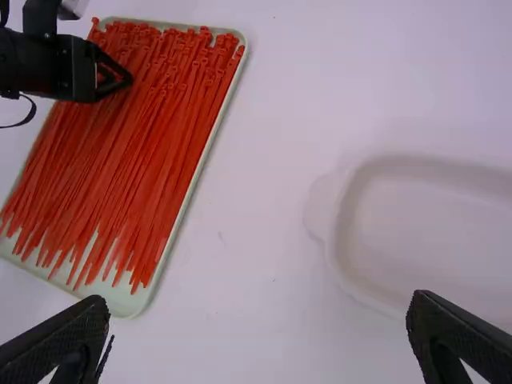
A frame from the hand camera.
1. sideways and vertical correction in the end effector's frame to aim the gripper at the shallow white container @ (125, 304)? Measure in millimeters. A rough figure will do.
left 148 millimetres / down 188 millimetres
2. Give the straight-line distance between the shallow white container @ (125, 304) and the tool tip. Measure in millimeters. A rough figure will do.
roughly 305 millimetres
